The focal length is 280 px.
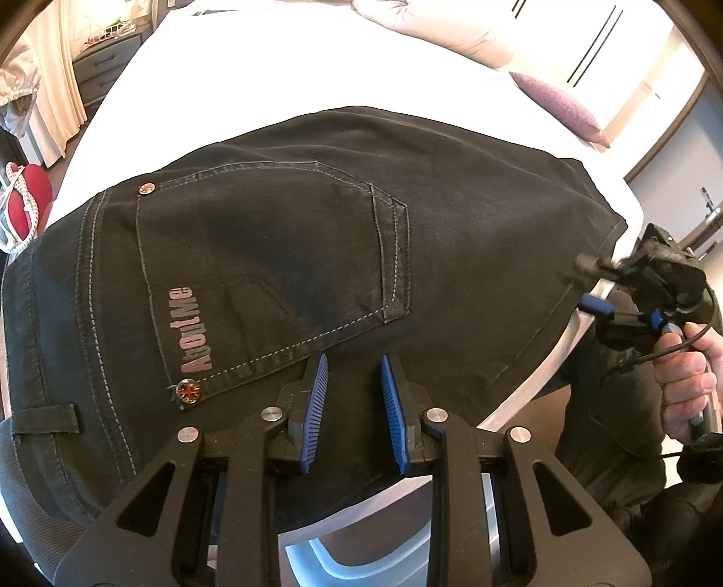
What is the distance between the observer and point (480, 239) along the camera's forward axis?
17.3cm

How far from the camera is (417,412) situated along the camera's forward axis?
8.7cm

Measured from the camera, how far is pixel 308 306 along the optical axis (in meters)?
0.141

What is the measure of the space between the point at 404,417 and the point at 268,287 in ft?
0.302

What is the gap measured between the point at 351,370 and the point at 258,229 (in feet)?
0.289

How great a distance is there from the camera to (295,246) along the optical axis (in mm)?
145

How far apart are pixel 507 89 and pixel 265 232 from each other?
1003 millimetres

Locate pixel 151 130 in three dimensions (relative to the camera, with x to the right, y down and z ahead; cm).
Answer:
(-23.8, -19.0, 22.0)

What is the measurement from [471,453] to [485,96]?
0.753 metres

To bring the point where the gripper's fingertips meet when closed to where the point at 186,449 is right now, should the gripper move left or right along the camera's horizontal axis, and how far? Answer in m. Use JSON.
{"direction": "left", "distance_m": 0.049}

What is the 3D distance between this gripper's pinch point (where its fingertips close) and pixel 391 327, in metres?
0.030

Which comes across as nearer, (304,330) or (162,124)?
(304,330)

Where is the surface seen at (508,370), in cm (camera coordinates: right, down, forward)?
(8.8, 4.5, 14.1)

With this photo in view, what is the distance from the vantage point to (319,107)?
0.294m

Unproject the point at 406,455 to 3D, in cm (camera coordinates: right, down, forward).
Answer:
(1.4, 4.6, 7.0)

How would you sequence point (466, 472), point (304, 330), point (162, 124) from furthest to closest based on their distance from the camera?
point (162, 124)
point (304, 330)
point (466, 472)

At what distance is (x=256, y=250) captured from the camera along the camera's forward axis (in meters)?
0.139

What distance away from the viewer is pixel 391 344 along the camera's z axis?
5.62 inches

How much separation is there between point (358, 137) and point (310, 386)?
189mm

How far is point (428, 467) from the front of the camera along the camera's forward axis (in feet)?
0.224

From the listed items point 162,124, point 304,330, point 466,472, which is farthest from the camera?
point 162,124

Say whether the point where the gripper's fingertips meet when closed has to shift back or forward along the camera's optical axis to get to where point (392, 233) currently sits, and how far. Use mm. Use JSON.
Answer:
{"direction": "forward", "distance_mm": 35}

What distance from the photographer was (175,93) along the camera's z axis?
25.8cm

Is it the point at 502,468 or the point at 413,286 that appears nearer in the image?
the point at 502,468

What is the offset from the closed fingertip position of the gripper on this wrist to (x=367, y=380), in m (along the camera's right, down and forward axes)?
(0.006, 0.008, 0.003)

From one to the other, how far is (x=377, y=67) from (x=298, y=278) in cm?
52.5

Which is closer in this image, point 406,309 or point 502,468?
point 502,468
